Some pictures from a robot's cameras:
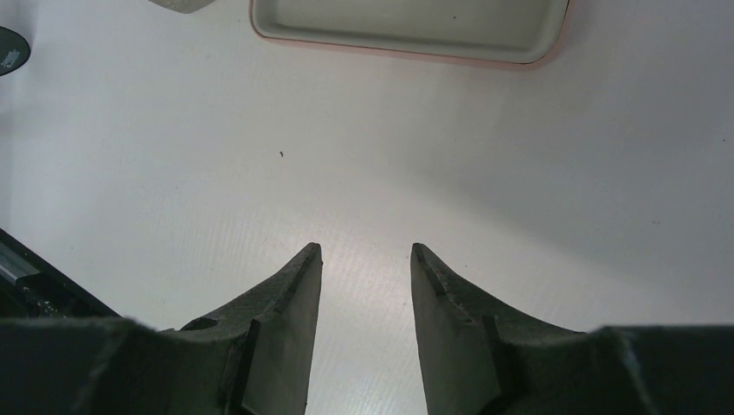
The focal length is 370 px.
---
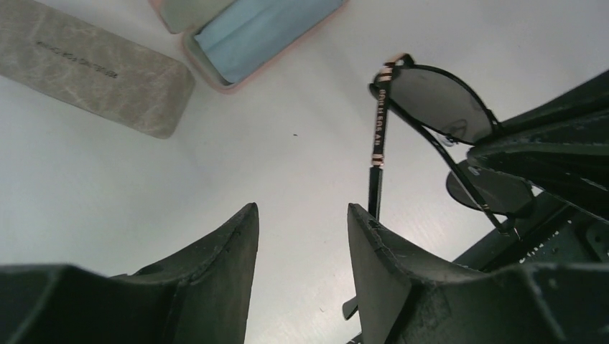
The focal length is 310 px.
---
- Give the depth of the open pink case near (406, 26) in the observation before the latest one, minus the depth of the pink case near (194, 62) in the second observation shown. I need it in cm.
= -10.0
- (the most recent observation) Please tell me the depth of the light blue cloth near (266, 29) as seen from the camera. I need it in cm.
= 29.3
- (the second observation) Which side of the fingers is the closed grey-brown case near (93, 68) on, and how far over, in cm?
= 16.9 left
